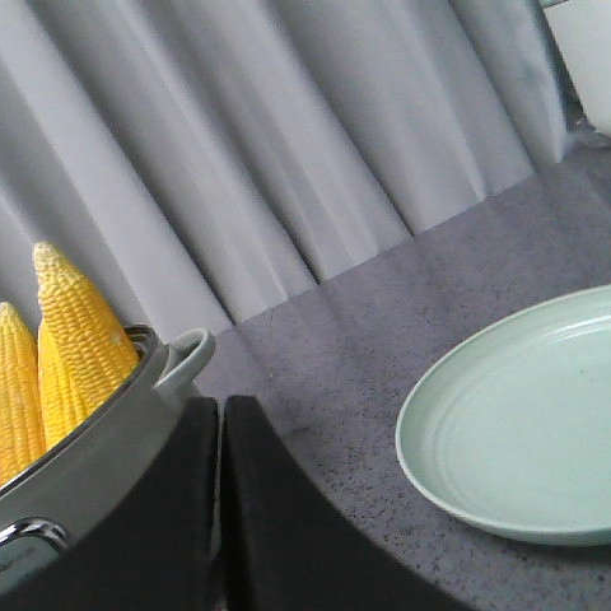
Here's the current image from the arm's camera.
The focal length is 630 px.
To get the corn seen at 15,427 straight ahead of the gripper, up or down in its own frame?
Down
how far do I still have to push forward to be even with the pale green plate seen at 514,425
20.4 cm
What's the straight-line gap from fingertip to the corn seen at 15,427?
39.1 cm
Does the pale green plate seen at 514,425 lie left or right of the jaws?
Right
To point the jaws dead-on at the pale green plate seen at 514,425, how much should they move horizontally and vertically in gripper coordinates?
16.7 cm right, then 13.1 cm down
